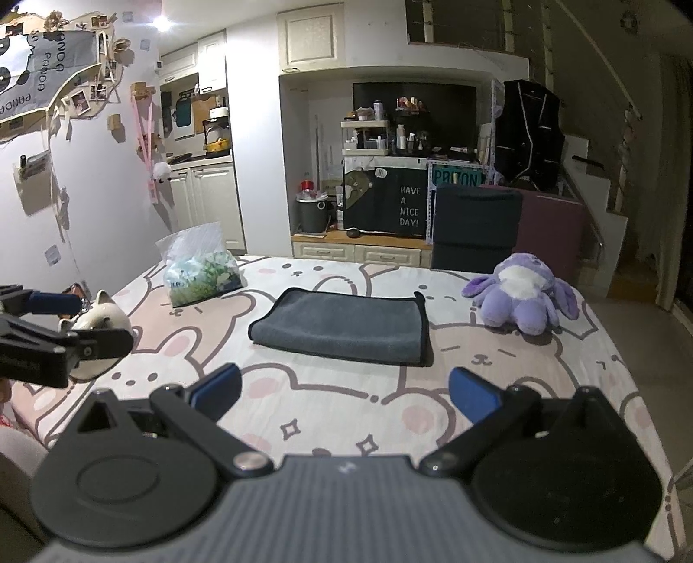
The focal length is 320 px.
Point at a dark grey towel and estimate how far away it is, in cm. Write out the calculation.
Pixel: (330, 325)
Endpoints: (253, 322), (428, 329)
Apparent size = √((428 - 253)² + (329 - 322)²) = 175 px
Real size ≈ 30.5 cm
Distance from the camera = focal length · real size / apparent size = 320 · 30.5 / 175 = 55.8 cm
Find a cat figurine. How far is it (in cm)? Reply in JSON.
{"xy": [104, 313], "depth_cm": 47.5}
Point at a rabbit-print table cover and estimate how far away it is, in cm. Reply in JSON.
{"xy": [299, 403], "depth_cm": 43.2}
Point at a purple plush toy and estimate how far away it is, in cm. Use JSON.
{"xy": [520, 294], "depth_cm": 53.5}
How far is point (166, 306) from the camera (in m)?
0.665
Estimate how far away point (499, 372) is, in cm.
46.0
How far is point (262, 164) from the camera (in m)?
2.213
